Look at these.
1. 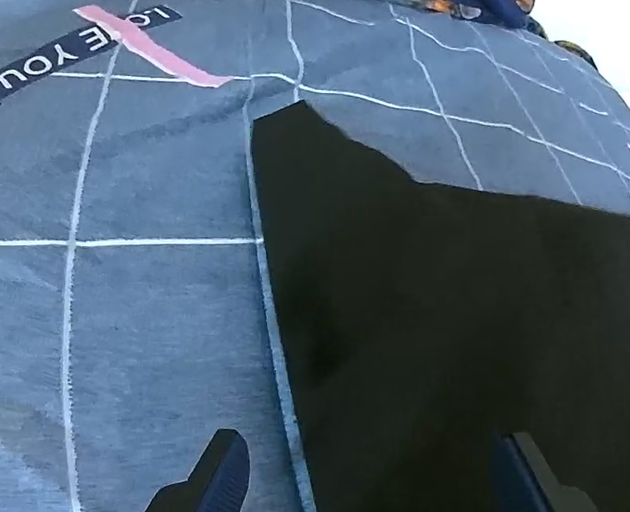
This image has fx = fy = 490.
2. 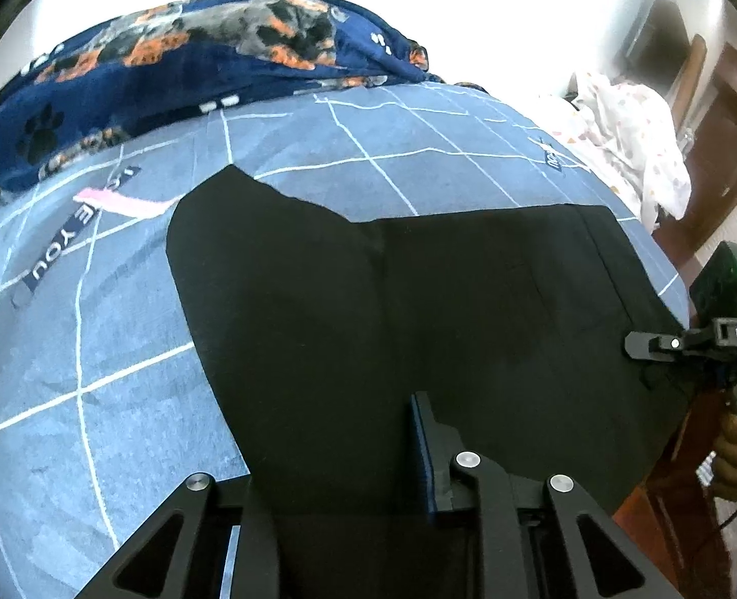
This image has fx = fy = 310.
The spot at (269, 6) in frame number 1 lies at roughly 0.367 m from the camera.
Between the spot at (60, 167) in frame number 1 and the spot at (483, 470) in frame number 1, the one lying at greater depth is the spot at (60, 167) in frame number 1.
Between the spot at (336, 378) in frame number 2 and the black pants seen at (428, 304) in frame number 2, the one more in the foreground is the spot at (336, 378) in frame number 2.
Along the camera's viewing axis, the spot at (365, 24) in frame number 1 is 0.408 m out.
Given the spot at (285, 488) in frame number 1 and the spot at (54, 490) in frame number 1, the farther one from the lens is the spot at (285, 488) in frame number 1.
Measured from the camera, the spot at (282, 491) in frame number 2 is 0.084 m away.
